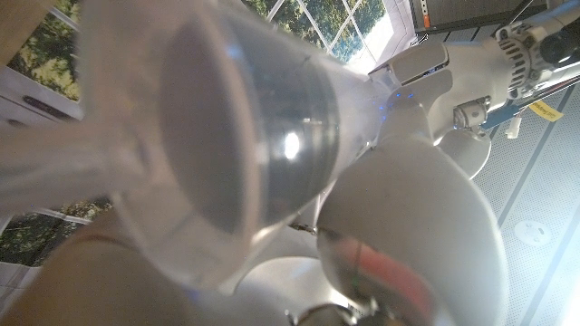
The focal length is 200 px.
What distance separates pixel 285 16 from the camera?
1.812 feet

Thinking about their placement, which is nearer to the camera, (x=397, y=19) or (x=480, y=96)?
(x=480, y=96)

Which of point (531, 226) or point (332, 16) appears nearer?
point (332, 16)

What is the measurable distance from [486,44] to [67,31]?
0.61 metres

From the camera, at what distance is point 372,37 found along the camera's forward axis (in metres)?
0.74

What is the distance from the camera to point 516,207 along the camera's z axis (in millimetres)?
1128

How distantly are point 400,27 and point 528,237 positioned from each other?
46.70 inches

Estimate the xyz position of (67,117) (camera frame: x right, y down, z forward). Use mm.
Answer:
(-434, -94, 389)

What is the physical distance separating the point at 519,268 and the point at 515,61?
1409 mm

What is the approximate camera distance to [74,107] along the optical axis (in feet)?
1.28

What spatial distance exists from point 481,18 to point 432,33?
314mm

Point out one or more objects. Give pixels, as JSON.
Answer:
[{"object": "barrel", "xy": [245, 136]}]

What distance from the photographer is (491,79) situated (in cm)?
17.3

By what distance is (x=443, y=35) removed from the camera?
168.4 cm

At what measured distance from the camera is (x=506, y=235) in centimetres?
111.0

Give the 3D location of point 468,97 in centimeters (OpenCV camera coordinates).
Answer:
(15.8, -6.1, 18.3)

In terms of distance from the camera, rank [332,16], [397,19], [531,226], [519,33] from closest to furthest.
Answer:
[519,33] → [332,16] → [397,19] → [531,226]

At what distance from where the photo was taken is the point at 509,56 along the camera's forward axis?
166 mm
